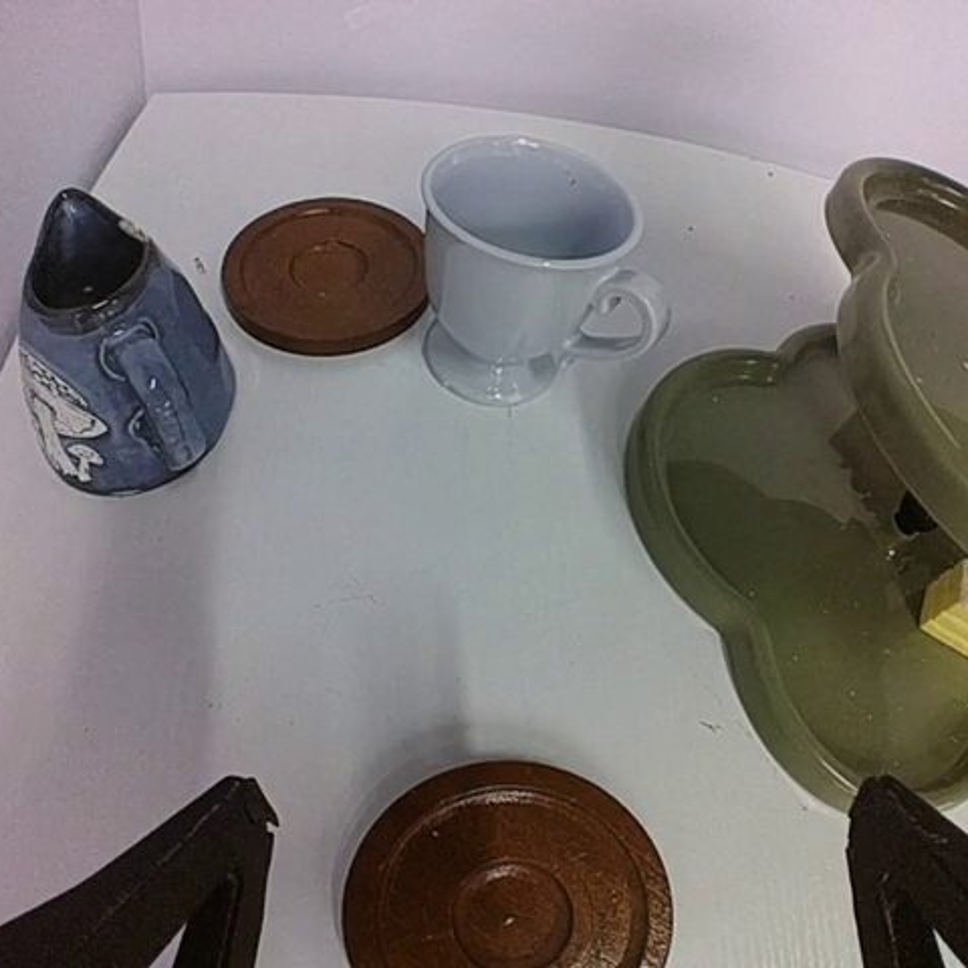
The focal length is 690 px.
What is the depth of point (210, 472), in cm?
25.7
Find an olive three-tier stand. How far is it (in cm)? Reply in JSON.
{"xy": [805, 525], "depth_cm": 31.3}
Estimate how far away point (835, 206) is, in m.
0.233
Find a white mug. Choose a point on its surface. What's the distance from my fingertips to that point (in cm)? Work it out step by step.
Where the fingertips would meet: at (560, 826), depth ≈ 9.3 cm
White mug: at (527, 259), depth ≈ 22.9 cm
Ahead = object depth - fingertip depth = 22.9 - 9.3 = 13.6 cm
Right of the fingertips ≈ -1.2 cm
Down from the fingertips ≈ -12.6 cm
Distance = sqrt(ahead^2 + right^2 + down^2) = sqrt(13.6^2 + (-1.2)^2 + (-12.6)^2) = 18.6 cm
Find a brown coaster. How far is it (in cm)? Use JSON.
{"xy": [507, 872], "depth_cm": 19.9}
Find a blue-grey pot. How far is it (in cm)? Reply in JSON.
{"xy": [119, 364], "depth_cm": 19.6}
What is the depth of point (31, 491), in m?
0.229
